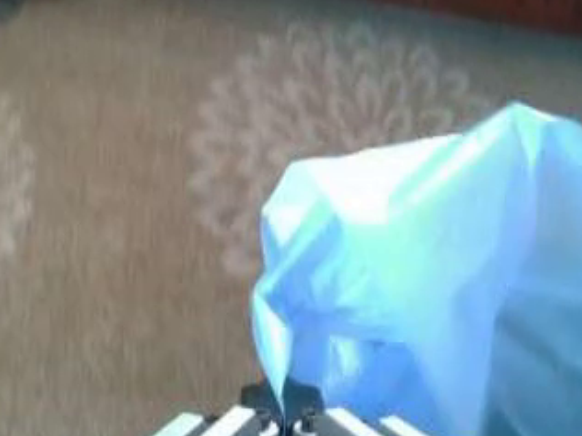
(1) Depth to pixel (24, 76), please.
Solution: It's 0.685 m away.
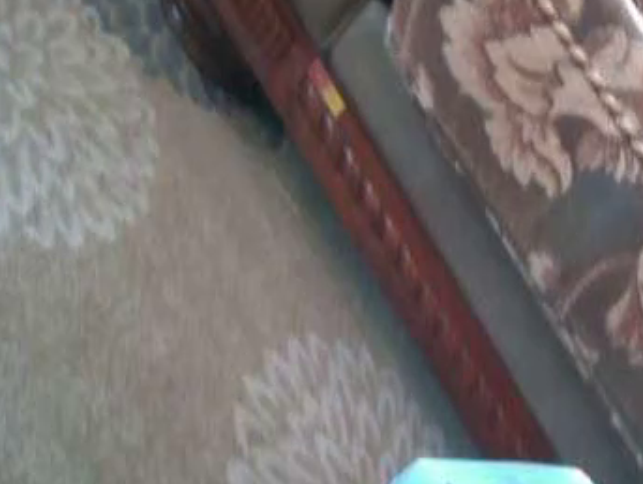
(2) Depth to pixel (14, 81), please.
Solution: It's 0.647 m away.
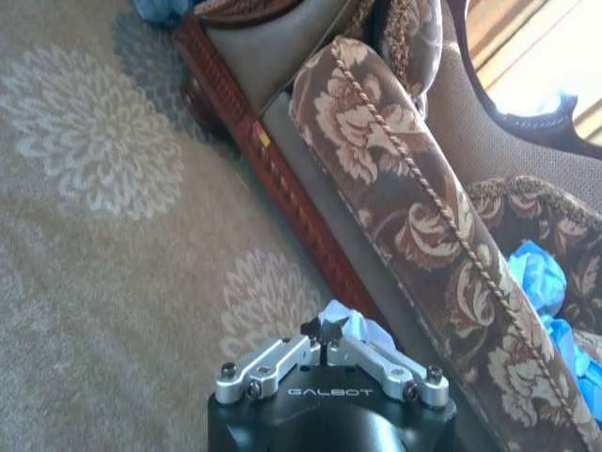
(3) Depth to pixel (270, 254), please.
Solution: It's 0.857 m away.
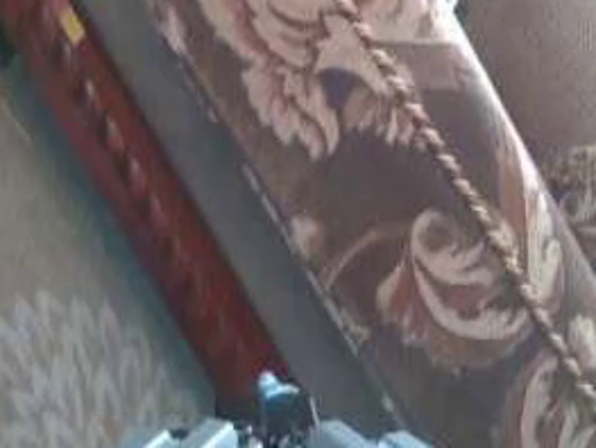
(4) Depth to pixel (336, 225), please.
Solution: It's 0.700 m away.
